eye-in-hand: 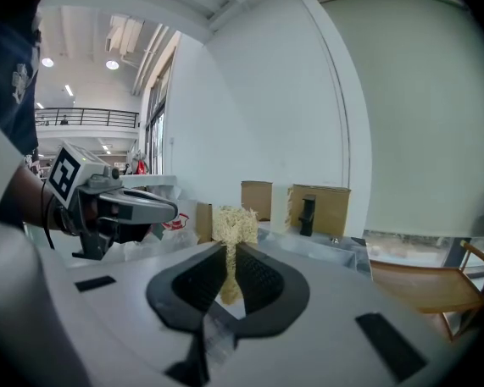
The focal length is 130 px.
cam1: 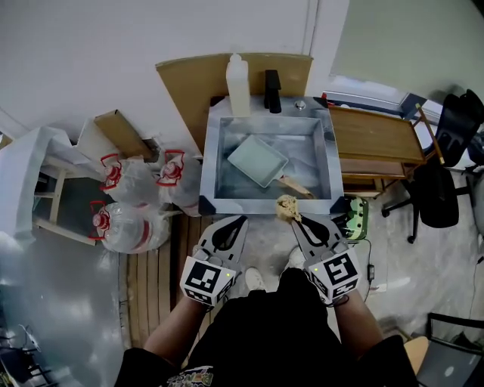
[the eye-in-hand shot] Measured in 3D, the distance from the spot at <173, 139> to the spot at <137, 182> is 97.5 centimeters.
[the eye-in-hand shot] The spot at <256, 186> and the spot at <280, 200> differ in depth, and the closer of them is the spot at <280, 200>.
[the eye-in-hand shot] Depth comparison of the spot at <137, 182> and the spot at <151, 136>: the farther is the spot at <151, 136>.
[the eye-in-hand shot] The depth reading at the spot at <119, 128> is 346.6 centimeters.
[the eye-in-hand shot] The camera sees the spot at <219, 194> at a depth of 104.9 centimeters.
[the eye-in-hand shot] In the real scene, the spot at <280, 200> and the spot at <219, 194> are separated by 62.3 centimeters, point to point.
